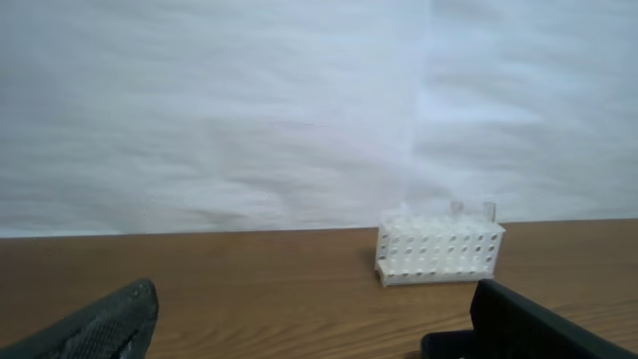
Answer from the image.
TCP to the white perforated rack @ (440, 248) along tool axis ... 31.9 centimetres
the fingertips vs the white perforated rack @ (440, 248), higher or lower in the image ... Lower
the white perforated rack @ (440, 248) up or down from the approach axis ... Down
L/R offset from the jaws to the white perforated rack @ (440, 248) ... Right by 18.0 centimetres
